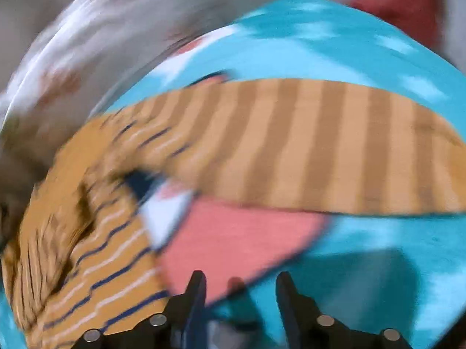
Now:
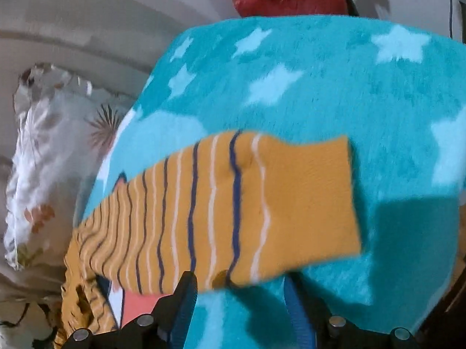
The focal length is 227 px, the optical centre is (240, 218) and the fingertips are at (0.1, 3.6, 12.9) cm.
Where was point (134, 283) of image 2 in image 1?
[240, 186]
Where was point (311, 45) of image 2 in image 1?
[451, 82]
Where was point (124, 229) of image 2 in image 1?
[224, 125]
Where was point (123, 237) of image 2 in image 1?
[221, 132]
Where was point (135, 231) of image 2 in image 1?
[251, 130]
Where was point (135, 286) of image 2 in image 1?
[239, 190]
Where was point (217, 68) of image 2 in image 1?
[363, 43]
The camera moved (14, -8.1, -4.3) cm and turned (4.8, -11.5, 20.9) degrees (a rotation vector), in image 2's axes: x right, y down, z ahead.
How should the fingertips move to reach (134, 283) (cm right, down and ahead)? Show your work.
In image 1: (240, 186)
Lens distortion: too large to triangulate
Estimated depth ≈ 21.8 cm
Right of the camera ≈ -11.3 cm
Down from the camera ≈ 7.0 cm
Offset = (right, down, depth) - fingertips = (-11.3, 7.0, 21.8) - (0.1, 3.6, 12.9) = (-11.4, 3.4, 8.9) cm
If I closed now, would that point be between the fingertips? no
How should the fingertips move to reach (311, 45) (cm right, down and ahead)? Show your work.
In image 1: (451, 82)
Lens distortion: too large to triangulate
Estimated depth ≈ 15.7 cm
Right of the camera ≈ 6.6 cm
Down from the camera ≈ -16.0 cm
Offset = (right, down, depth) - fingertips = (6.6, -16.0, 15.7) - (0.1, 3.6, 12.9) = (6.5, -19.6, 2.8) cm
If I closed now, would that point be between the fingertips? no
